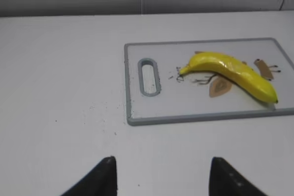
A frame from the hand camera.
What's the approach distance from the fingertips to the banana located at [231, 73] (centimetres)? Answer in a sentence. The banana located at [231, 73] lies ahead of the gripper tips, along the gripper axis, by 36.5 cm.
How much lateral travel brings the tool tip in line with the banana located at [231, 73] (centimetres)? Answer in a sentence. Lining my fingers up with the banana located at [231, 73] takes a sideways move of 13.7 cm to the right.
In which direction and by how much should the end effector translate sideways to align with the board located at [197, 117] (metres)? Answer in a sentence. Laterally, the board located at [197, 117] lies away from the gripper tips by 0.064 m to the right.
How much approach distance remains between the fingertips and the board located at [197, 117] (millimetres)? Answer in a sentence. For the fingertips to be even with the board located at [197, 117], the arm must advance 296 mm.
